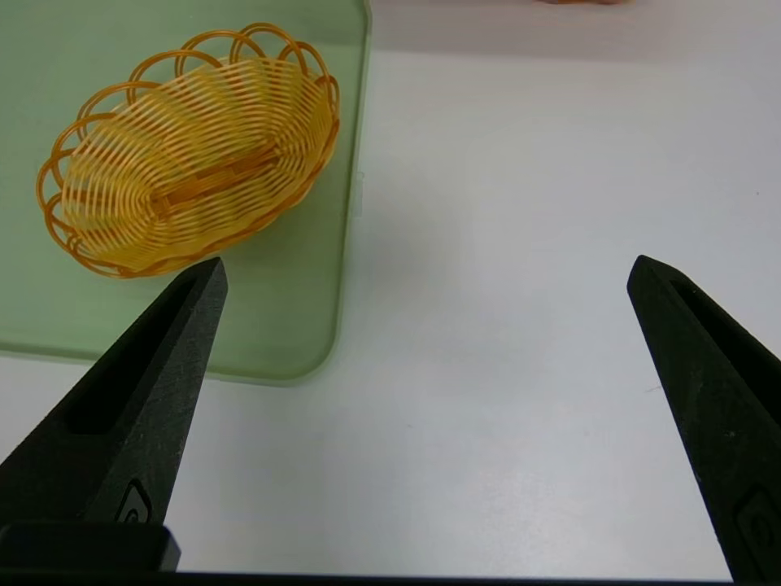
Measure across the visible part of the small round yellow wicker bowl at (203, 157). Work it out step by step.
Actual span ≈ 18.2 cm
Opposite edges: (47, 226), (332, 77)
Span in pixels = sqrt((332 - 47)^2 + (226 - 77)^2) = 322 px
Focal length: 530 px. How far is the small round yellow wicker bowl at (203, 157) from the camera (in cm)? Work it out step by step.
Distance from the camera = focal length * actual span / span in pixels = 530 * 18.2 / 322 = 30.0 cm
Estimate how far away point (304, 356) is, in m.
0.332
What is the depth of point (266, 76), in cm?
31.9
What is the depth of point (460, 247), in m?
0.335
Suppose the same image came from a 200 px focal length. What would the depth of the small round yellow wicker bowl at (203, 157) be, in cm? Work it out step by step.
Distance from the camera = focal length * actual span / span in pixels = 200 * 18.2 / 322 = 11.3 cm
